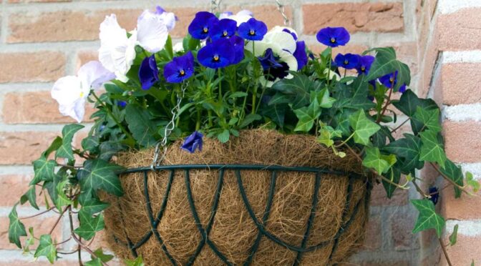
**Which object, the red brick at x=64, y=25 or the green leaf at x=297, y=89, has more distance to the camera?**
The red brick is further away.

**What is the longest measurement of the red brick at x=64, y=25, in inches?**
Looks like 7.8 in.

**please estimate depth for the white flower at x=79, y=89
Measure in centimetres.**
The camera is 114.8 cm from the white flower at x=79, y=89.

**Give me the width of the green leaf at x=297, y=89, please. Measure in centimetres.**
Somewhere near 5.7 cm.

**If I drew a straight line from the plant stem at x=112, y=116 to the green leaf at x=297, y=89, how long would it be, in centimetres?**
Somewhere around 22.8 cm.

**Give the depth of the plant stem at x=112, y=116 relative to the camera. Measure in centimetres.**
Its depth is about 117.3 cm.

